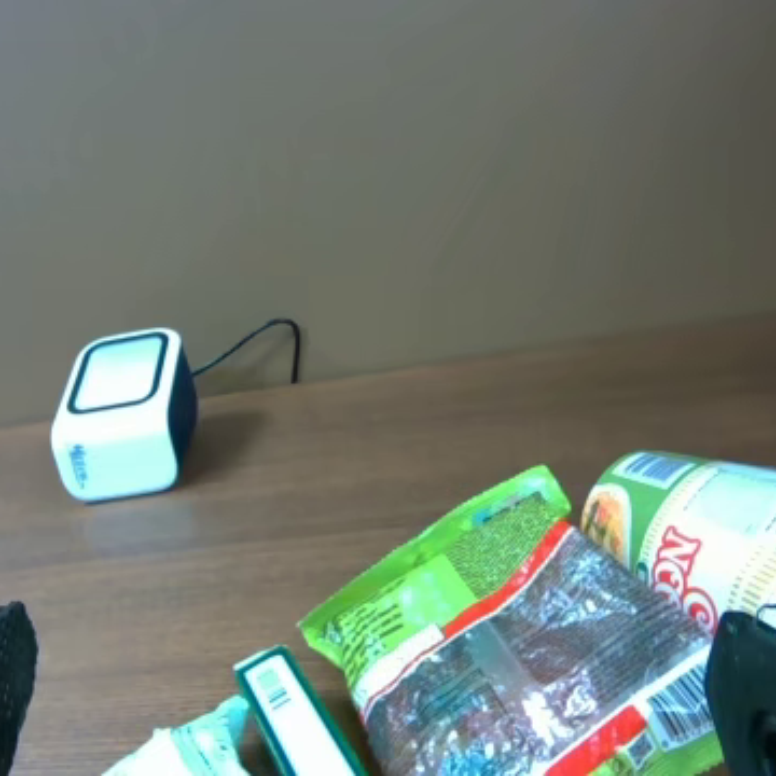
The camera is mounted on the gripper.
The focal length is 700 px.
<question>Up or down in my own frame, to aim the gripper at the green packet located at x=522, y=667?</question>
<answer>down</answer>
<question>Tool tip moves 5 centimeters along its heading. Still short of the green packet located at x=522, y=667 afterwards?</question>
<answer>yes</answer>
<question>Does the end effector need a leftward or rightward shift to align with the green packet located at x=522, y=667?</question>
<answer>right</answer>
